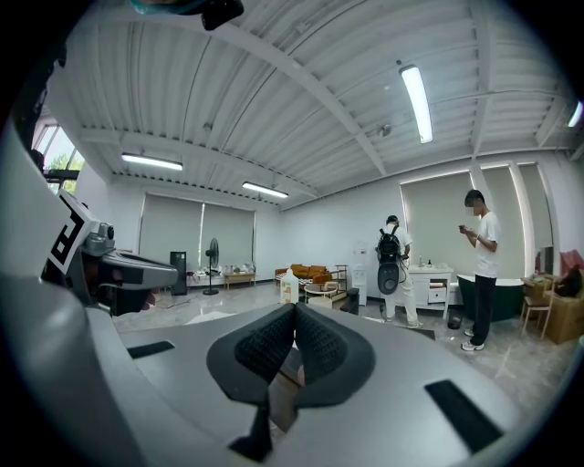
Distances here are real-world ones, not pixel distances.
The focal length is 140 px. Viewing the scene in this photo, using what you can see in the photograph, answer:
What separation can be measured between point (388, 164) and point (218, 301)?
5.055m

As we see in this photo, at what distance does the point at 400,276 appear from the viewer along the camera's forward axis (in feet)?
5.953

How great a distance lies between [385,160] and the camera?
248.3 cm

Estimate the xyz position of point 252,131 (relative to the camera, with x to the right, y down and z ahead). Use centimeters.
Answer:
(-70.4, -169.1, 191.3)

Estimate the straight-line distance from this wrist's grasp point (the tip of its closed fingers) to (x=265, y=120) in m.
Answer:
2.429

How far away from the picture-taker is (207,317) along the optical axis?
4.620ft

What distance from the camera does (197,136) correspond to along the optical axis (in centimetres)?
182.5

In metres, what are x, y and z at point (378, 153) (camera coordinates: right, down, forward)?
(1.682, -1.641, 2.320)

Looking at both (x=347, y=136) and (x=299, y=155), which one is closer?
(x=347, y=136)

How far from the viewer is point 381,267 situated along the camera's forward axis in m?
1.910

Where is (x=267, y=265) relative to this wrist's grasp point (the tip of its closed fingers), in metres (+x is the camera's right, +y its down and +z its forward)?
(-1.029, 1.138, 5.008)

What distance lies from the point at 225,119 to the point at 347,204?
335.4 centimetres

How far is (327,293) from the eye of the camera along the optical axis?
7.407ft

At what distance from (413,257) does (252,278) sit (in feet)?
15.351

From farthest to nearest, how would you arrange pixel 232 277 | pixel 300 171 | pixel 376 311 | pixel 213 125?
pixel 232 277, pixel 300 171, pixel 376 311, pixel 213 125

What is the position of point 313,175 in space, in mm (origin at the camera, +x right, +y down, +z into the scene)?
(466, -1505, 3349)

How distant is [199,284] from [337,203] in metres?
4.782

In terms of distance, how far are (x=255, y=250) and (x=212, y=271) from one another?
1.668m

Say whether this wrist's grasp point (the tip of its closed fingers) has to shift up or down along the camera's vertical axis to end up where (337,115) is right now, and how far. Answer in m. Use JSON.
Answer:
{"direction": "up", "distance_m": 1.590}

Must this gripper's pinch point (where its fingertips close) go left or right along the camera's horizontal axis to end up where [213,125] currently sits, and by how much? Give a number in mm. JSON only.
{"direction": "left", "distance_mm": 1276}

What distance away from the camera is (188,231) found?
3.715m

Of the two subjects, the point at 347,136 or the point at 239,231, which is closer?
the point at 347,136

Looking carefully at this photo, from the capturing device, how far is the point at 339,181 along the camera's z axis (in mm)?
3604

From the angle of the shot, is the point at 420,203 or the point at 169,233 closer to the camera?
the point at 420,203

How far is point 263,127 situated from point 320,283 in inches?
133.99

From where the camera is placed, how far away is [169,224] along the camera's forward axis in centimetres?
337.1

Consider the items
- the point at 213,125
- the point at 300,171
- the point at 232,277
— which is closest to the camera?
the point at 213,125
